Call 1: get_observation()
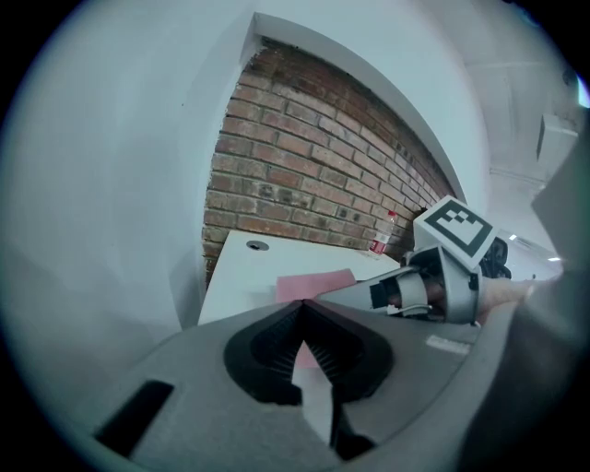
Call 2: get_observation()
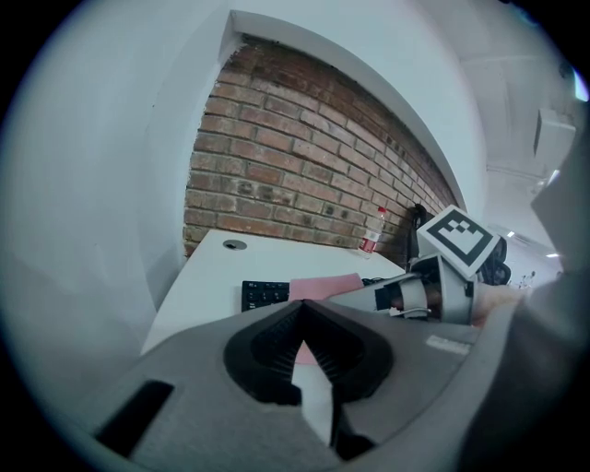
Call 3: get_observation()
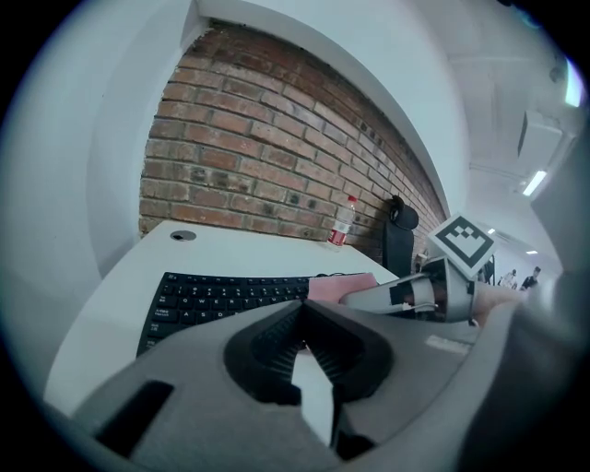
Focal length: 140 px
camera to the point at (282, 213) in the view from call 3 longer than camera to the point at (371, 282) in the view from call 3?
Yes
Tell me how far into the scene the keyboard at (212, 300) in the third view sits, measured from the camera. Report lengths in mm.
150
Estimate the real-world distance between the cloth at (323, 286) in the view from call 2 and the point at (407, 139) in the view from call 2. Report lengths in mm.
893
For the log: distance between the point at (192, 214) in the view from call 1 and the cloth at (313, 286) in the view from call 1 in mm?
398
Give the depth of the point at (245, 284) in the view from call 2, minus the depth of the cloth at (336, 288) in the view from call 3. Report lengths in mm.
30
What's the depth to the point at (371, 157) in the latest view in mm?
580
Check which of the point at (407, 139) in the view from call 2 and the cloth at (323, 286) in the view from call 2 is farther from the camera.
point at (407, 139) in the view from call 2
